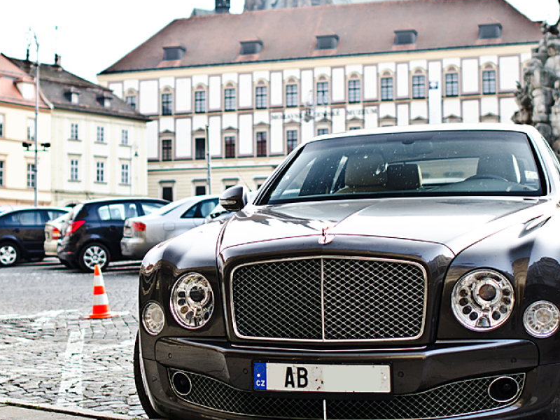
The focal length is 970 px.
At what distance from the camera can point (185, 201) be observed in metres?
20.0

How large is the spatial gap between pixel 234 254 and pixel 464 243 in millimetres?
1044

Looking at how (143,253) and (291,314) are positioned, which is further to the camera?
(143,253)

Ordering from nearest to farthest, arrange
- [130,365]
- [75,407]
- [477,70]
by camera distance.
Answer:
[75,407], [130,365], [477,70]

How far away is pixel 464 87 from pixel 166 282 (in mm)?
73735

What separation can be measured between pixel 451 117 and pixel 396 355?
73422 mm

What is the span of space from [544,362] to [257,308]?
1.27m

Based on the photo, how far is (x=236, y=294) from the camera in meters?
4.47

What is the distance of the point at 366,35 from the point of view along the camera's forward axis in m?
79.1

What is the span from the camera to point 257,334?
14.4 feet

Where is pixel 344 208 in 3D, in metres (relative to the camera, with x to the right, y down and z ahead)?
(0.34, -0.01, 5.10)

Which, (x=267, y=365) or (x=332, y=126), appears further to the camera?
(x=332, y=126)

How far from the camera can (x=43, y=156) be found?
229ft

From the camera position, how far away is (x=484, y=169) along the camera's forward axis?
18.8 feet

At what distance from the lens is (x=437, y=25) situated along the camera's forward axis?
78321 mm

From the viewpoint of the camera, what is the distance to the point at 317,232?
4479 mm

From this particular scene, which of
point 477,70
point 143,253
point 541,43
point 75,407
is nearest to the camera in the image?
point 75,407

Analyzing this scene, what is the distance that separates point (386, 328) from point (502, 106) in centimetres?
7344

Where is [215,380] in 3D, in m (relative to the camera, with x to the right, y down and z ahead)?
(-0.30, 0.79, 4.50)

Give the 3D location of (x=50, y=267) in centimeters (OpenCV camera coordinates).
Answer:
(-589, 148, 2464)

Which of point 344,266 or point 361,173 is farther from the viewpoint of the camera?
point 361,173

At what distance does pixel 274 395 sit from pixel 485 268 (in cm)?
109

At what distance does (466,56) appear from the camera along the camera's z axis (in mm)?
76164
